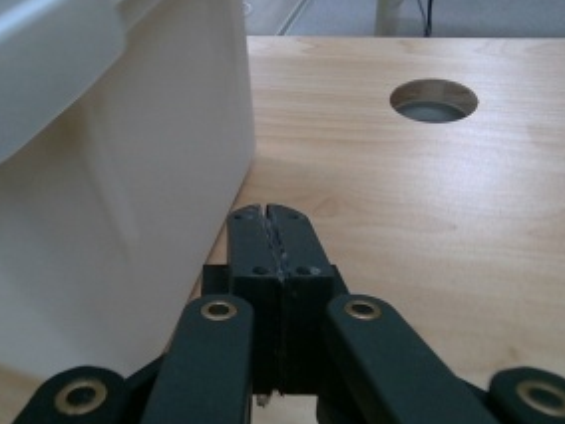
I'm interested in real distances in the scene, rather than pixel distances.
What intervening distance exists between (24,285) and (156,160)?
5.7 cm

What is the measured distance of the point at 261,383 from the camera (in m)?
0.082

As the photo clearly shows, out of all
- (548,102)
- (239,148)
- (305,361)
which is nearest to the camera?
(305,361)

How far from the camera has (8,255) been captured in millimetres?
99

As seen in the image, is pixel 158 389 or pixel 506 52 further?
pixel 506 52

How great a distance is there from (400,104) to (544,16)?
174.6 cm

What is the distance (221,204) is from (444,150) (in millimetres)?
124

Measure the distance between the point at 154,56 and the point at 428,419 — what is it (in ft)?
0.364

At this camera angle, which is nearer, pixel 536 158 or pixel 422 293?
pixel 422 293

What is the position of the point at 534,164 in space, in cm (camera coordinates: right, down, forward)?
(12.4, -2.4, 23.2)

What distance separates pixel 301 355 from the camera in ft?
0.266

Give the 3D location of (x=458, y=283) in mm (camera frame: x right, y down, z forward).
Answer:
(71, 29, 185)

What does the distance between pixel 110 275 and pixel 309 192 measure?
12.4cm

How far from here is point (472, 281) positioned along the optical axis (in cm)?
18.6

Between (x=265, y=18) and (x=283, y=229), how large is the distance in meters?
1.991

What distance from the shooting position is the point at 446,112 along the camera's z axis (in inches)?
11.02

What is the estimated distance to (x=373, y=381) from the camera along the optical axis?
58mm

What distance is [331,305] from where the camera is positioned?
0.075 m

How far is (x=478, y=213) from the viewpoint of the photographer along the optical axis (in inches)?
8.31

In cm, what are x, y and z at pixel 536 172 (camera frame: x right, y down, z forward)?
(12.3, -1.9, 22.7)

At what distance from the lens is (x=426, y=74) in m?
0.299

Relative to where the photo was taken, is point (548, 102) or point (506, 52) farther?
point (506, 52)

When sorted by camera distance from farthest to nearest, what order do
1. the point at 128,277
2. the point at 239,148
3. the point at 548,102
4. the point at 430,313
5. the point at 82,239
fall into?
1. the point at 548,102
2. the point at 239,148
3. the point at 430,313
4. the point at 128,277
5. the point at 82,239
